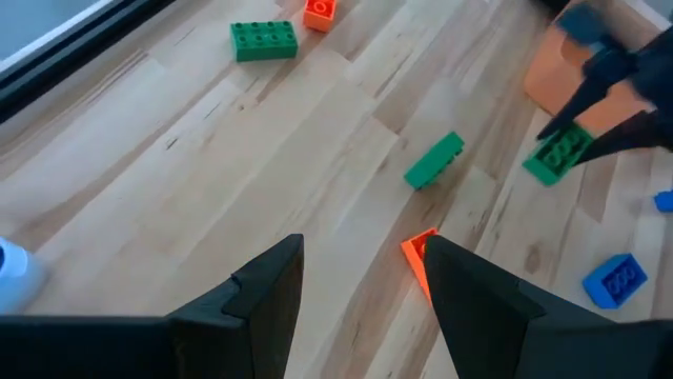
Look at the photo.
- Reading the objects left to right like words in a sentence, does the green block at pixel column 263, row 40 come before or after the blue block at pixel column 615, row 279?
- before
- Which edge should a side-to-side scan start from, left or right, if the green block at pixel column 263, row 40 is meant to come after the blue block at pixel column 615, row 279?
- right
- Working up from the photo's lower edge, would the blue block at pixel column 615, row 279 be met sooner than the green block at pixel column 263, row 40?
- yes
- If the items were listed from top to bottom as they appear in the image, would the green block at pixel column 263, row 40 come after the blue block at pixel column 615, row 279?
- no
